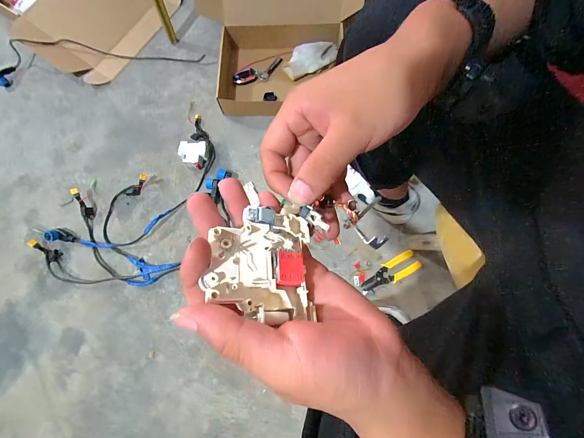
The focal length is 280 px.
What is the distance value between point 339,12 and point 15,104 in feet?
4.027

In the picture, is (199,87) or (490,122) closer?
(490,122)

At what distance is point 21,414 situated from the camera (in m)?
0.639

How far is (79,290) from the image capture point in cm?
73.8

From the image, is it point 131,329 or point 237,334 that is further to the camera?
point 131,329

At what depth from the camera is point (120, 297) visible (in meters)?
0.721

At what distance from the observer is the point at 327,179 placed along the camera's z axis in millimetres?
178

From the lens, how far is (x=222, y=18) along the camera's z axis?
47.62 inches

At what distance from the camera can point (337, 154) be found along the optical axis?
0.173 m

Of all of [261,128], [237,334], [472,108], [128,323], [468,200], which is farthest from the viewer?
[261,128]

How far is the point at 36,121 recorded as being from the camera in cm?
79.6

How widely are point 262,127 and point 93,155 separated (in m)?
0.488

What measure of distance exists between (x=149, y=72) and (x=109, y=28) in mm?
684

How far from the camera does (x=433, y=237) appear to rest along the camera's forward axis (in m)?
0.638

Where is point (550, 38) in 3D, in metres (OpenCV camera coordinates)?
(0.242, -0.169, 0.259)

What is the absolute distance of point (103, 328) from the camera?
0.688 meters

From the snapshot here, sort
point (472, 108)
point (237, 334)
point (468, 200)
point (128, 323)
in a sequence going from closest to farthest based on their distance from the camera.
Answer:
point (237, 334)
point (472, 108)
point (468, 200)
point (128, 323)

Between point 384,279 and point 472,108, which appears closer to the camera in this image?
point 472,108

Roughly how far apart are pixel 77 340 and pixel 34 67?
874 millimetres

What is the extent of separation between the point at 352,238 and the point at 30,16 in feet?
5.148

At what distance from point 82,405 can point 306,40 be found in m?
1.194

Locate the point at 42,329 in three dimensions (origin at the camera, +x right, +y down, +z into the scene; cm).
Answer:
(-63.0, 28.0, 70.3)

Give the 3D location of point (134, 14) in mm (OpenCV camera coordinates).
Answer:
(-728, -945, 1283)
